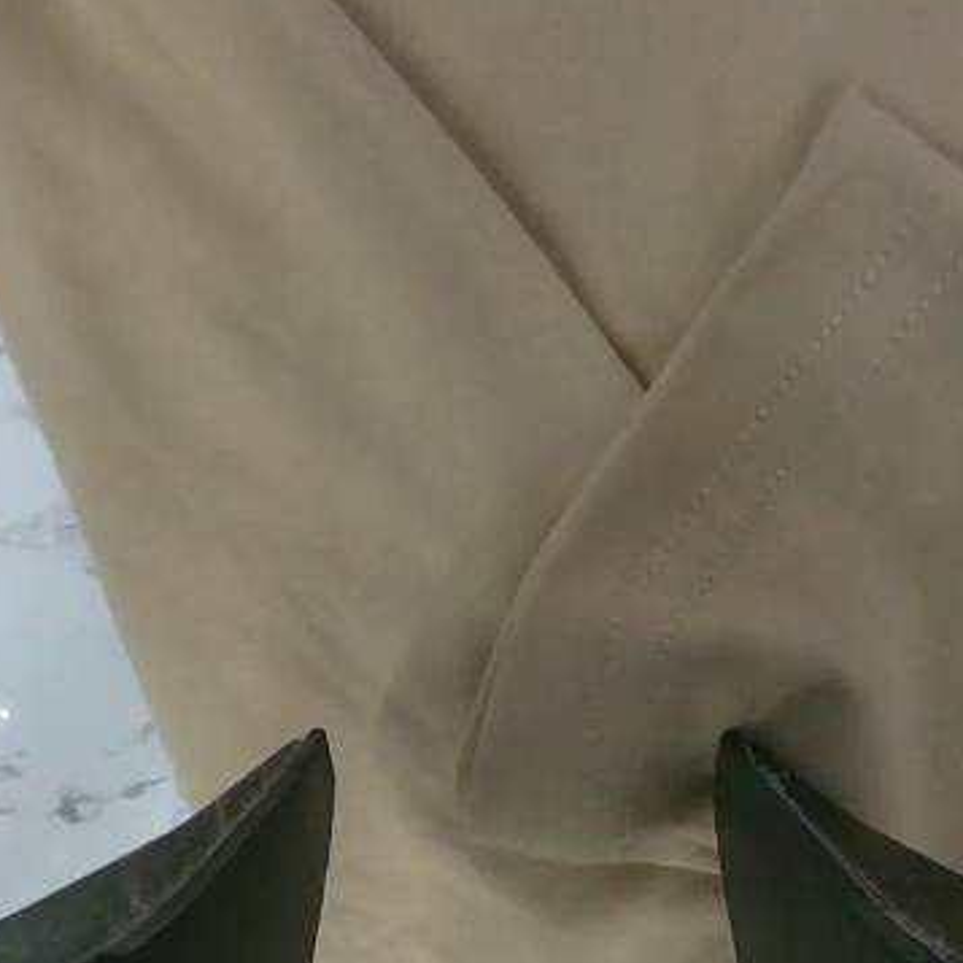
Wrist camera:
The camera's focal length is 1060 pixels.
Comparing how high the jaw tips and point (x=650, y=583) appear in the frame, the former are lower.
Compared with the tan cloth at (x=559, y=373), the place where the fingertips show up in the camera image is lower.
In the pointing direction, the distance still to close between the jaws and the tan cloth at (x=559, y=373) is 42 millimeters.
